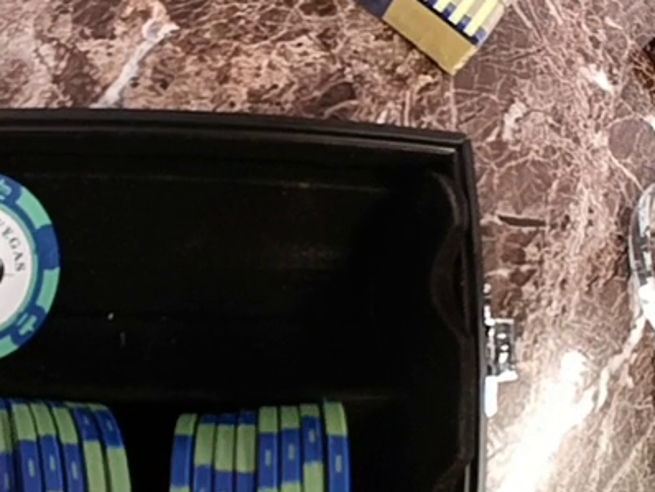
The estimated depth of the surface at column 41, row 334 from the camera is 11.2 cm.
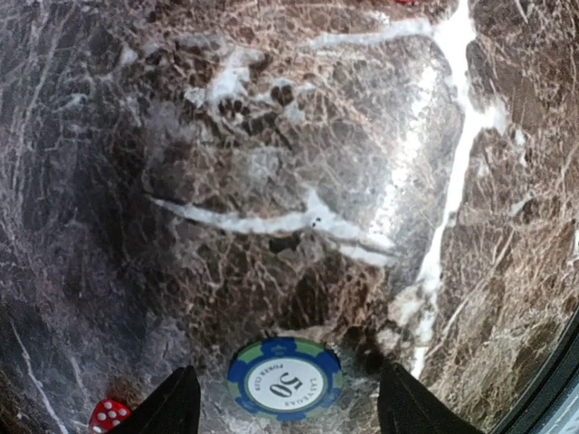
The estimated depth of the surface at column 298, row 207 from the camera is 8.3 cm.
